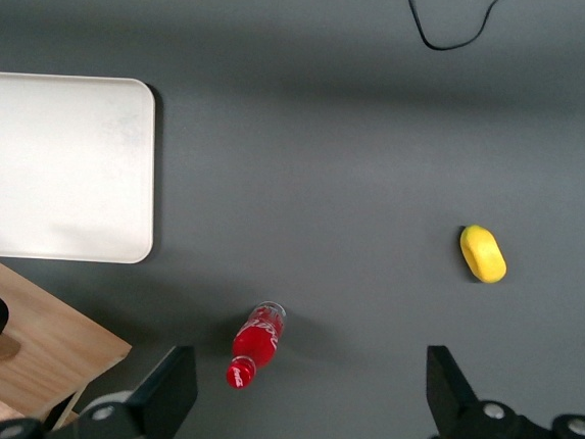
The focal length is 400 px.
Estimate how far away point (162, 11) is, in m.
0.566
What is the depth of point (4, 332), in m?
0.345
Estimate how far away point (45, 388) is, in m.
0.320
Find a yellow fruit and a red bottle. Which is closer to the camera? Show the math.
Yellow fruit: pixel (480, 248), depth: about 54.0 cm
Red bottle: pixel (257, 338), depth: about 47.2 cm
Compare the depths: 47.2 < 54.0
Closer: red bottle
